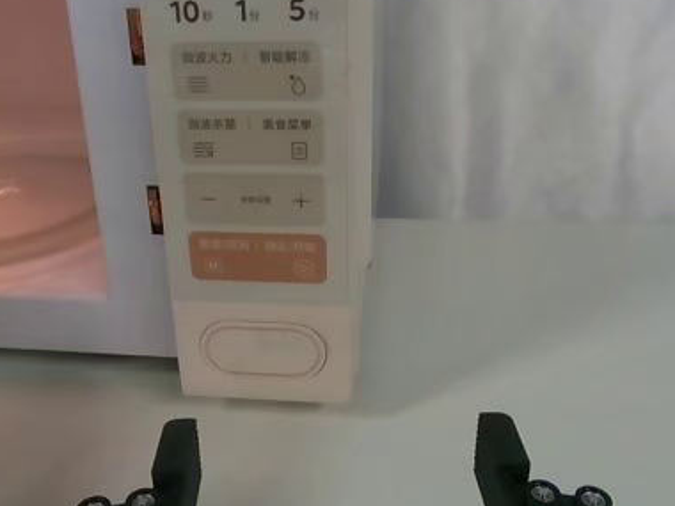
In real life, the button at 263,352 is about 5.7 cm long.
